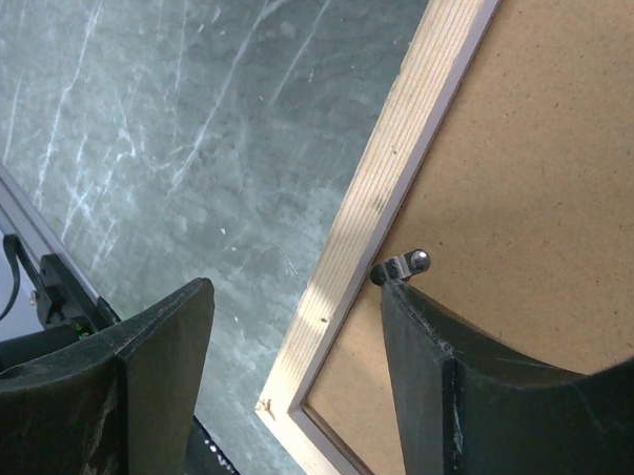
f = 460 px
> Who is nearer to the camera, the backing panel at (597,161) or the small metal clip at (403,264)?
the backing panel
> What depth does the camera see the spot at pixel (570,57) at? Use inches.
4.4 inches
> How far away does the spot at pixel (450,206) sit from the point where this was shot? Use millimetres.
137 millimetres
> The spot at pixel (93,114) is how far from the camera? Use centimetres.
30.3 centimetres
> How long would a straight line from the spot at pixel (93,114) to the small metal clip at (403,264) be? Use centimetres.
25.3 centimetres
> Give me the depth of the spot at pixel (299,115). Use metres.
0.185 metres
